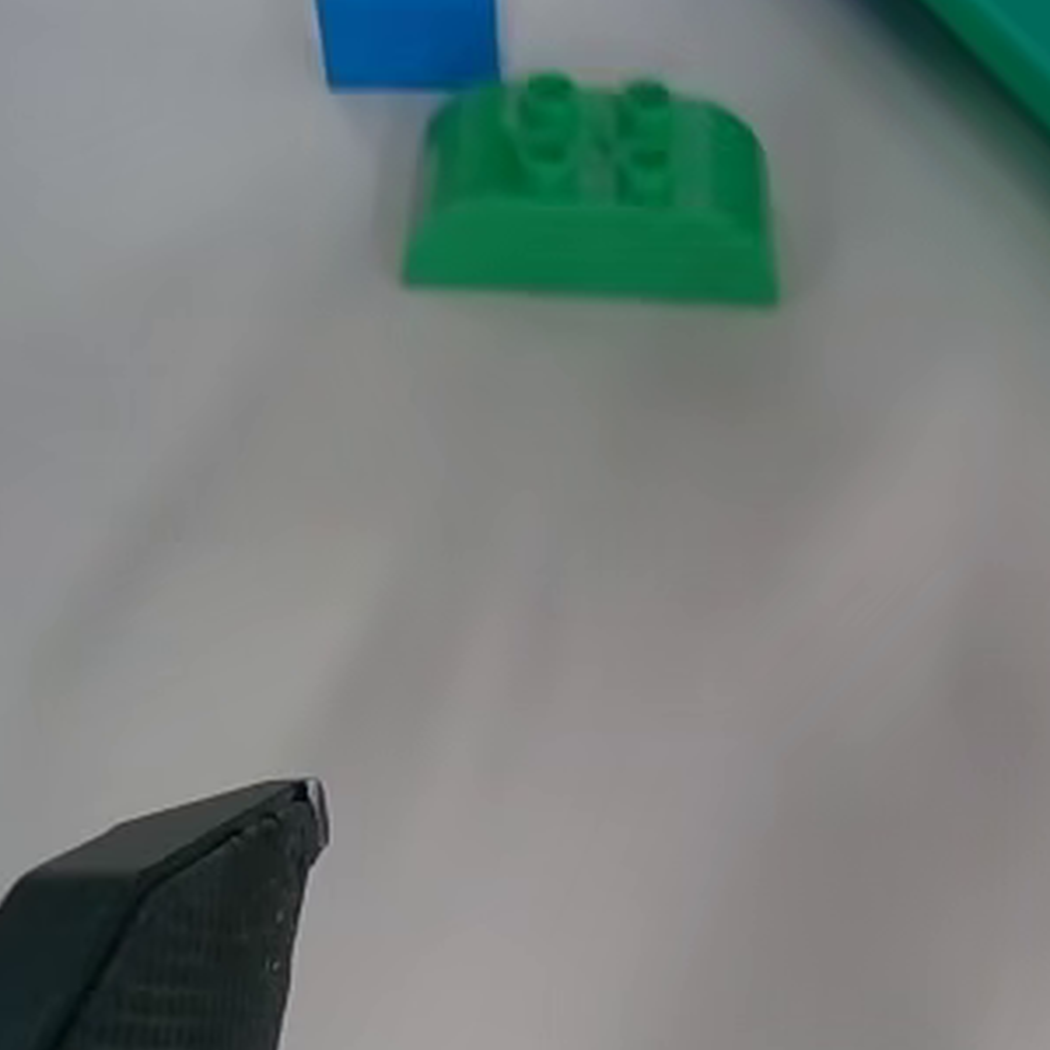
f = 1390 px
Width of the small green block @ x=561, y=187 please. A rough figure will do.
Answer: I'd put it at 0.03 m.
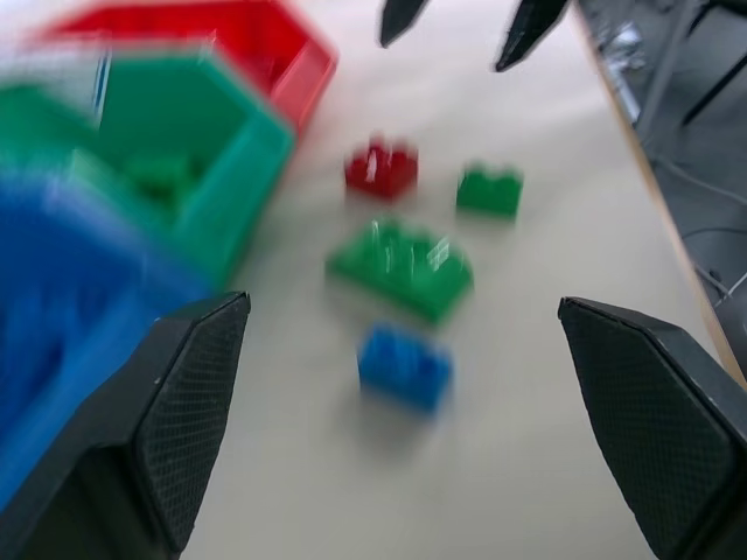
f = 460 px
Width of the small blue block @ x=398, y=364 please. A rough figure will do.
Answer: I'd put it at 0.03 m.
